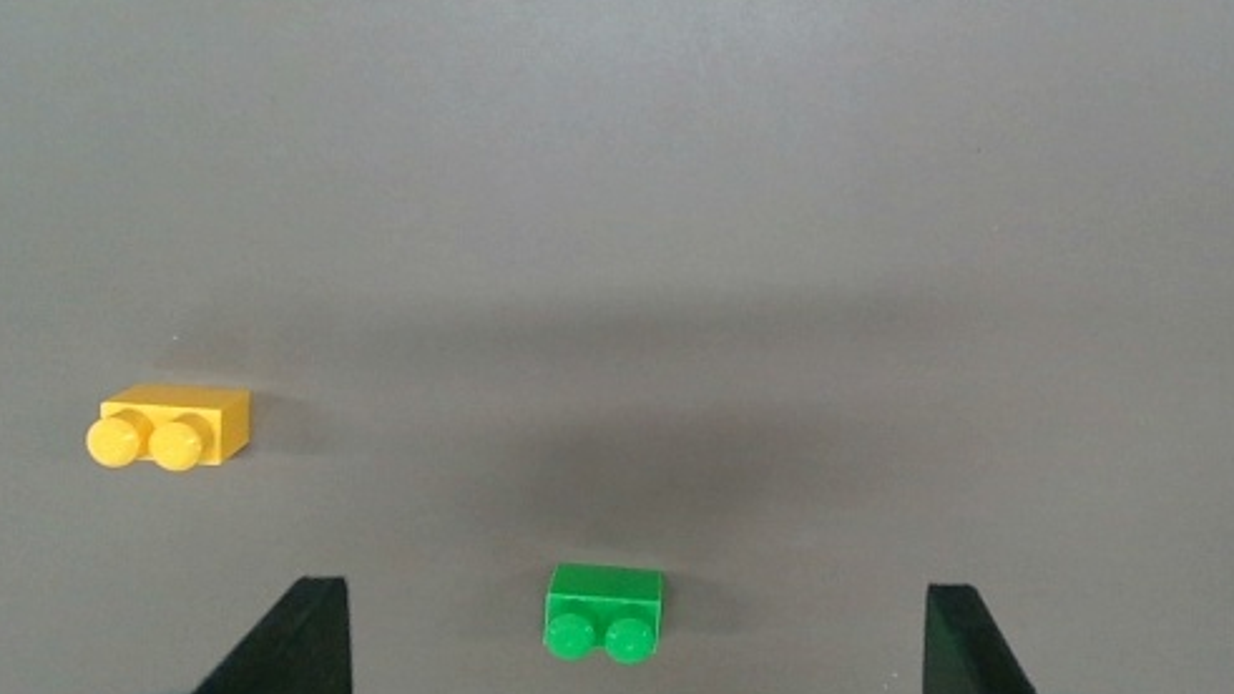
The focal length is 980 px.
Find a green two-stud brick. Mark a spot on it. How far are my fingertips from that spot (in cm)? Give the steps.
Where the fingertips would meet: at (642, 603), depth ≈ 16.4 cm
Green two-stud brick: at (599, 607), depth ≈ 53.1 cm
Ahead = object depth − fingertip depth = 53.1 − 16.4 = 36.7 cm
Right of the fingertips ≈ -4.7 cm
Down from the fingertips ≈ 14.1 cm
Straight-line distance = √(ahead² + right² + down²) = √(36.7² + (-4.7)² + 14.1²) = 39.6 cm
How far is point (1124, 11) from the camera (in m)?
0.534
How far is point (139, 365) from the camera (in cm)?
54.1
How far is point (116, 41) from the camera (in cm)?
51.7
